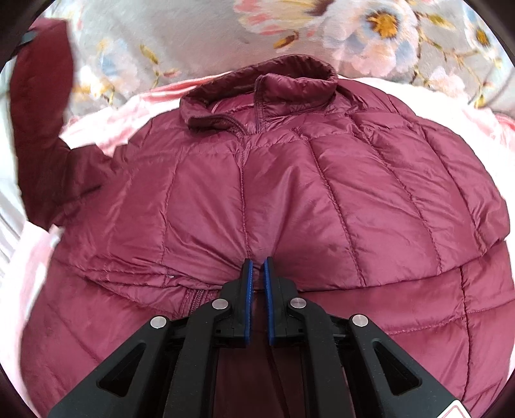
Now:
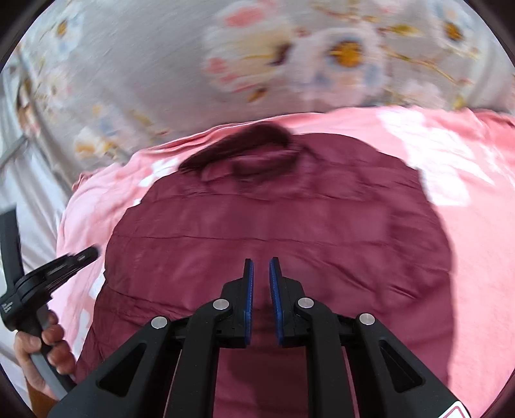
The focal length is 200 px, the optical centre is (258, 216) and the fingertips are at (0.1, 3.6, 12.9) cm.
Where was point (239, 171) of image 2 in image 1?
[264, 93]
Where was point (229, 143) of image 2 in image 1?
[250, 74]
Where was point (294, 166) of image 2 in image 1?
[329, 103]
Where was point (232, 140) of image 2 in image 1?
[254, 70]
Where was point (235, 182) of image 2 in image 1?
[254, 113]
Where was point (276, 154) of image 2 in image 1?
[312, 81]
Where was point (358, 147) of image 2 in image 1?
[398, 102]
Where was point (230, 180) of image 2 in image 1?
[246, 113]
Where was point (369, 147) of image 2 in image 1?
[407, 106]
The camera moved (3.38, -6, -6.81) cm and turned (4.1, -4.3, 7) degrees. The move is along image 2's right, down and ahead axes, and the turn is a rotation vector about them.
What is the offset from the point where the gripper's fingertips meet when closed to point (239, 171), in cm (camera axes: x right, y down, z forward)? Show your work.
Same point in image 1: (264, 93)
Lens distortion: too large to triangulate
Estimated depth ≈ 27.2 cm
Right of the camera = (x − centre x) × depth ÷ focal length = (239 − 258) × 27.2 ÷ 200 = -2.6 cm
Down from the camera = (y − centre y) × depth ÷ focal length = (171 − 216) × 27.2 ÷ 200 = -6.1 cm
Offset = (right, down, depth) − fingertips = (-2.6, -6.1, 27.2) − (0.1, 3.6, 12.9) = (-2.7, -9.7, 14.3) cm
Between the fingers? no
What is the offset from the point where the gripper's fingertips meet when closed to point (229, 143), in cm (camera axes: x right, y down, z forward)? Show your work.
Same point in image 1: (250, 74)
Lens distortion: too large to triangulate
Estimated depth ≈ 31.2 cm
Right of the camera ≈ -4.9 cm
Down from the camera ≈ -12.0 cm
Offset = (right, down, depth) − fingertips = (-4.9, -12.0, 31.2) − (0.1, 3.6, 12.9) = (-5.0, -15.6, 18.3) cm
Between the fingers? no
